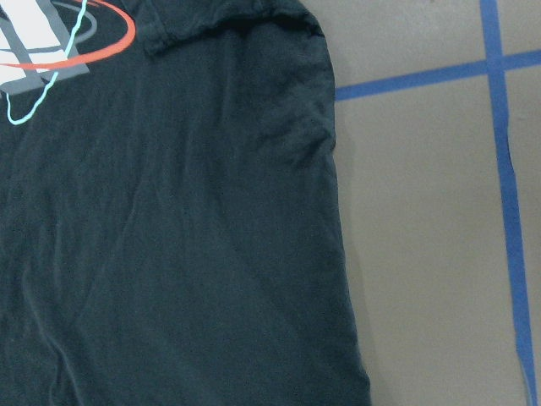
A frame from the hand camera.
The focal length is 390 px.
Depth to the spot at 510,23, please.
9.9 inches
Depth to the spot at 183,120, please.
12.5 inches
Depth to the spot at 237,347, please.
12.2 inches
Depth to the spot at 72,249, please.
13.8 inches
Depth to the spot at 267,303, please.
11.9 inches
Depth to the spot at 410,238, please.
10.8 inches
